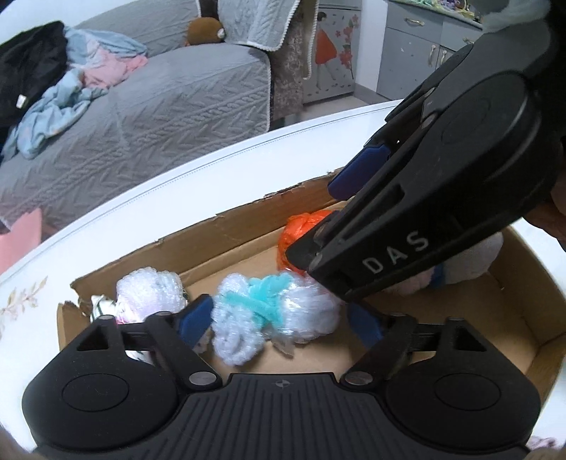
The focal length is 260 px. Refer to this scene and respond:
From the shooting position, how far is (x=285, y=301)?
0.136 m

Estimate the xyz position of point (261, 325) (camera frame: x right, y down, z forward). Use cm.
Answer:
(-1.2, 4.7, 13.7)

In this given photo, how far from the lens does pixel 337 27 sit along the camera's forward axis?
0.968 metres

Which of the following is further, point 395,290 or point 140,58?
point 140,58

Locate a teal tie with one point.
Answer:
(272, 311)

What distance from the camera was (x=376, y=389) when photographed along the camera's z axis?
2.22 inches

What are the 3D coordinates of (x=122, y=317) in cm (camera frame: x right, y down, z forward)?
(-9.7, 4.8, 13.2)

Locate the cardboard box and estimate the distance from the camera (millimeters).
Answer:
[226, 230], 175 millimeters

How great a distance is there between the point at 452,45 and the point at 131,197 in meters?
1.249

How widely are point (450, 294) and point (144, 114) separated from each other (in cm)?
88.3

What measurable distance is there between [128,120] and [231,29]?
587 mm

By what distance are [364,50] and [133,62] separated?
45.29 inches

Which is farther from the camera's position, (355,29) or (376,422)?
(355,29)

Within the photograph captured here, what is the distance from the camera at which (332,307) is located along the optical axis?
5.49 inches

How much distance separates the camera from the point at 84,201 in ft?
2.327

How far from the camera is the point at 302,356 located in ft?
0.495

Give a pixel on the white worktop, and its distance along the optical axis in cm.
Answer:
(198,177), 27.1 cm

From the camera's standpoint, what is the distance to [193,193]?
10.05 inches

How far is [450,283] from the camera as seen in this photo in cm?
16.8
